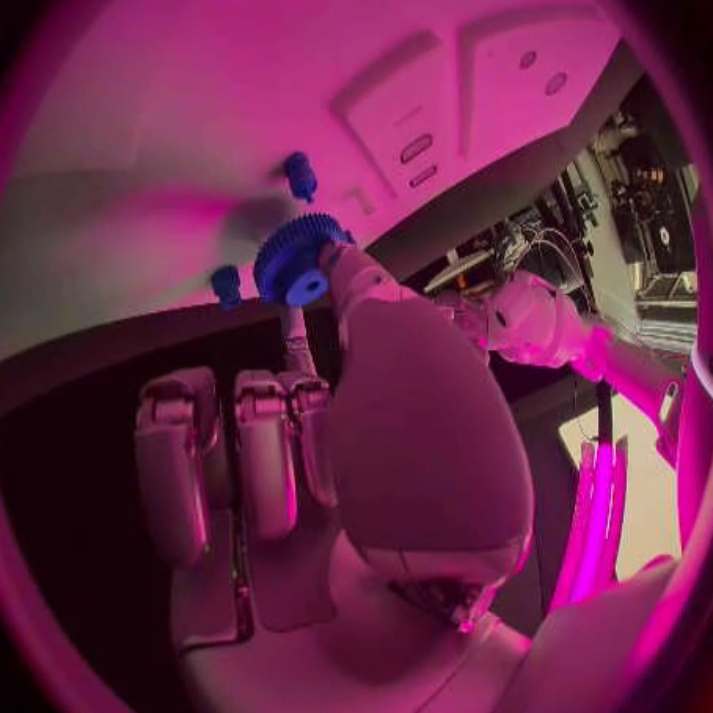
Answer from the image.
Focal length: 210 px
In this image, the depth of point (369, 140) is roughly 8.8 cm.
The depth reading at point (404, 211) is 20.0 cm.
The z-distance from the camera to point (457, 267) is 131.2 cm.
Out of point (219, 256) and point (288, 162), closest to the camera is point (288, 162).
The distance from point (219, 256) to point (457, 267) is 149.9 cm.
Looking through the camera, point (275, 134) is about 6.7 cm away.
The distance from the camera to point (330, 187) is 11.9 cm.
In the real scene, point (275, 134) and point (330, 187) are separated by 5.6 cm, point to point.
